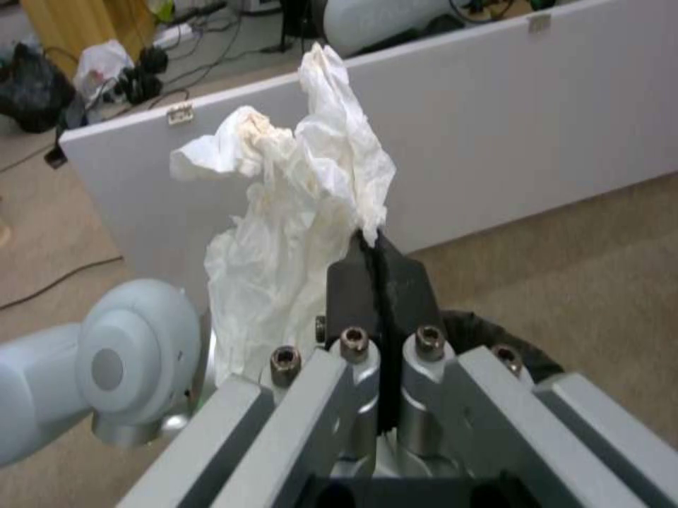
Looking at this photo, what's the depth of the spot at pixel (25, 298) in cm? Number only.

102.9

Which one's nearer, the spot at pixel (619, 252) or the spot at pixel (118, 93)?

spot at pixel (619, 252)

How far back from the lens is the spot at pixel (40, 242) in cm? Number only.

117.8

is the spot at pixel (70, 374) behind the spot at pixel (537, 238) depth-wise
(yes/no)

No

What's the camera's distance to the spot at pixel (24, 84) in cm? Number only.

157.4

